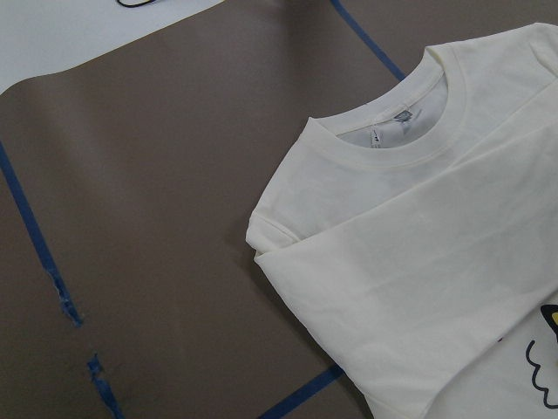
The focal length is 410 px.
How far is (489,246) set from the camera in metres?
0.367

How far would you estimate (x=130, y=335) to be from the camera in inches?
13.22

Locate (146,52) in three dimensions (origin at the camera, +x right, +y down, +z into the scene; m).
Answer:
(-0.147, -0.175, 0.446)

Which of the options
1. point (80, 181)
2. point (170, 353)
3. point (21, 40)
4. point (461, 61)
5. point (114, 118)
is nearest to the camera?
point (170, 353)

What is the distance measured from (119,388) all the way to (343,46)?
40.5 cm

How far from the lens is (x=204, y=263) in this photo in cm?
36.1

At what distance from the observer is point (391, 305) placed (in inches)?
13.57

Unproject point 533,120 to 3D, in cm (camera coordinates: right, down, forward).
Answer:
(26.5, -9.5, 42.3)

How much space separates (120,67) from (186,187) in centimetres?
16.4

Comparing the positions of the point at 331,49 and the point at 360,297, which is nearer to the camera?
the point at 360,297

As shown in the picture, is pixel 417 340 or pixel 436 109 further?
pixel 436 109

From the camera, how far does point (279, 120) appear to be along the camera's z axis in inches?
16.44

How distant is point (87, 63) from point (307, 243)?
310mm

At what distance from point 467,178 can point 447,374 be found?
0.601 feet

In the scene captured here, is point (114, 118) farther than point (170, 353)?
Yes

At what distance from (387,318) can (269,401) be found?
0.117 m

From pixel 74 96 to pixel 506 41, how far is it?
1.577 feet

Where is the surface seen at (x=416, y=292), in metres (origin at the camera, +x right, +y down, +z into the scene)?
(0.118, 0.070, 0.350)

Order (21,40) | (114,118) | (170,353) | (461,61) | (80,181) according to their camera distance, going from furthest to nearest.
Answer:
(21,40)
(461,61)
(114,118)
(80,181)
(170,353)

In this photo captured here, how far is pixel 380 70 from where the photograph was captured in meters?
0.446

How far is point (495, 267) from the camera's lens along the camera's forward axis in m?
0.360

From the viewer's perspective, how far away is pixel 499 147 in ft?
1.337

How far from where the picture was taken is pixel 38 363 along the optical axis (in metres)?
0.326
